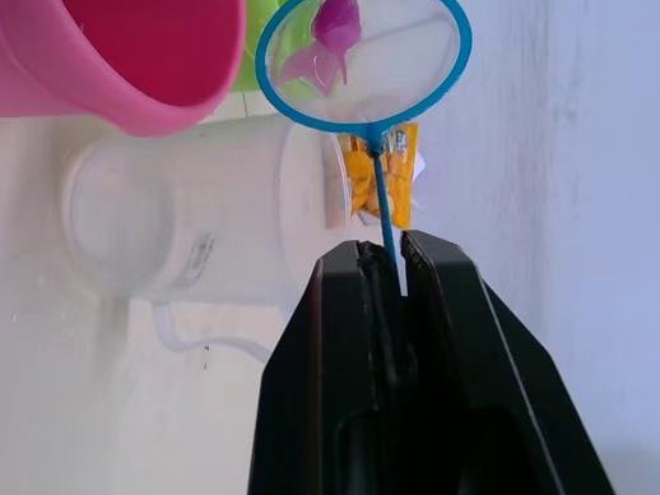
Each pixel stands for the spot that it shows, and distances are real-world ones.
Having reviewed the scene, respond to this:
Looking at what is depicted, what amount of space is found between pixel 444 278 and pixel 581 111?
69.0 cm

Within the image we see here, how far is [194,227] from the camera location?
204 mm

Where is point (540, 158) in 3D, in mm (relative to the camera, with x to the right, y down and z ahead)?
(293, -123, 679)

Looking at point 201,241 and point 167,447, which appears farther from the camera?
point 167,447

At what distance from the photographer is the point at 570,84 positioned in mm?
647

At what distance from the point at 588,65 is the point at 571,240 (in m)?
0.24

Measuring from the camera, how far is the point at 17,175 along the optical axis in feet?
0.66

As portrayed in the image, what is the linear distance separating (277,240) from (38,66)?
98 millimetres

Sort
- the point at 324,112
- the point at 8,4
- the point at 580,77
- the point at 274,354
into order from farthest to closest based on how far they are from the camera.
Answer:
the point at 580,77
the point at 324,112
the point at 8,4
the point at 274,354

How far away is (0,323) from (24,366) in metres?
0.02

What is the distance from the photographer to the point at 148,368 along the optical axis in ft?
0.88

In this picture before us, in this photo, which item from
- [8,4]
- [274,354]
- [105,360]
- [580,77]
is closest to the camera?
[274,354]

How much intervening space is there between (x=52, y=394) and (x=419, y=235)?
0.19 meters

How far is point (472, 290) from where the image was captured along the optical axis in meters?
0.07

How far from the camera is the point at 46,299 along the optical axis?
215 millimetres

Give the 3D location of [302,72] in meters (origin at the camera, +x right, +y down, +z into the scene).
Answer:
(-0.009, -0.059, 0.167)

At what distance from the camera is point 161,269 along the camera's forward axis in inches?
8.43

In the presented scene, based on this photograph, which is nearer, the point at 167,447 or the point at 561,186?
the point at 167,447

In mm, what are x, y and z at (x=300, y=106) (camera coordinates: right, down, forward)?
(-10, -46, 163)

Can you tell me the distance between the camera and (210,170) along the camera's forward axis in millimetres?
196

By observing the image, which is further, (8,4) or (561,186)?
(561,186)

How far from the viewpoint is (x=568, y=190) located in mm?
680

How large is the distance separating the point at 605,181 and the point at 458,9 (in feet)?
1.93
